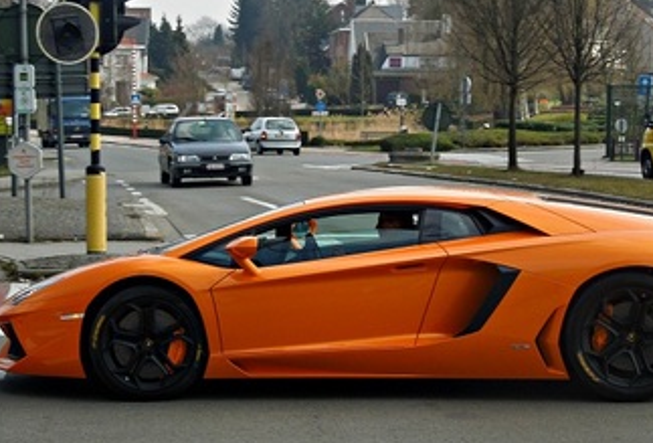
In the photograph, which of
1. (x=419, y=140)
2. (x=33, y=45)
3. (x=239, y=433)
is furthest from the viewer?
(x=419, y=140)

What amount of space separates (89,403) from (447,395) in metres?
2.03

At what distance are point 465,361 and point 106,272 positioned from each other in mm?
2080

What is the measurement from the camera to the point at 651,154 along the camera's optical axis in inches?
1432

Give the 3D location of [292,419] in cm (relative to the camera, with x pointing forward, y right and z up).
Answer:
(848, -18, -106)

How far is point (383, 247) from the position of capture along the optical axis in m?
8.92

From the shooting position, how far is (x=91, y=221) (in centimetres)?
1542

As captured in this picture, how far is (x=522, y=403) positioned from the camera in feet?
29.1

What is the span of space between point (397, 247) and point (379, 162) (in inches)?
1619

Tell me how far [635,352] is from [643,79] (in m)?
42.0

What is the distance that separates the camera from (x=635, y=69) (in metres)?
71.4

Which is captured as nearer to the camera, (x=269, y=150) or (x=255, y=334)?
(x=255, y=334)

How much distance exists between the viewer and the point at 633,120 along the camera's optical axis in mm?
50732

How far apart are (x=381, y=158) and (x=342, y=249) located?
49129mm

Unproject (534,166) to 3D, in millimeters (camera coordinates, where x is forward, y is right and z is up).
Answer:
(46752, 6199, 1623)

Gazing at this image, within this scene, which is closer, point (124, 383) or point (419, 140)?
point (124, 383)

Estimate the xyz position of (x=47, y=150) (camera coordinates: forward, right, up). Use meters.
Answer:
(65.95, -11.59, 2.95)

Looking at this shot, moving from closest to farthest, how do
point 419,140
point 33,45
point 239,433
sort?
point 239,433 → point 33,45 → point 419,140

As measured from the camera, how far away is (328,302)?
8819mm

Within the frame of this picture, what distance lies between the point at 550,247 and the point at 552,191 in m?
22.3

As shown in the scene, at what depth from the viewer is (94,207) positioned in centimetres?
1533

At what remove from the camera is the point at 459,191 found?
948 centimetres

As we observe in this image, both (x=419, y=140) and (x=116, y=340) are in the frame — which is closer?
(x=116, y=340)
